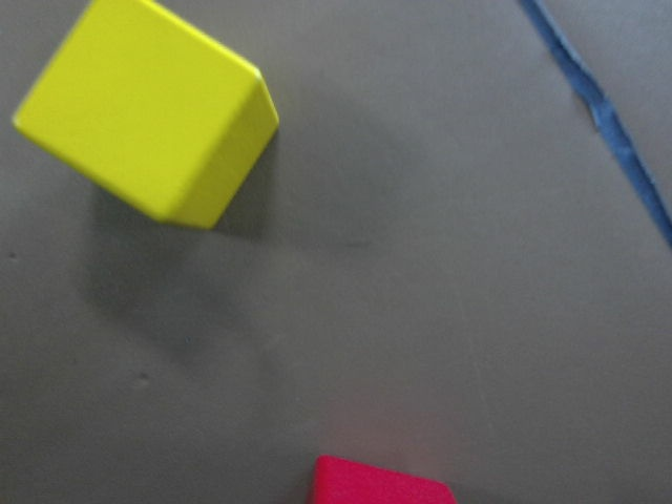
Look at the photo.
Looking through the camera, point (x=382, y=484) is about 16.5 cm away.
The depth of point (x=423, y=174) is 17.9 cm.
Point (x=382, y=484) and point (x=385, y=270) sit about 7.3 cm from each other.
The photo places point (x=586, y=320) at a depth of 18.0 cm.
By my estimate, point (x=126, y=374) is 17.7 cm from the camera.
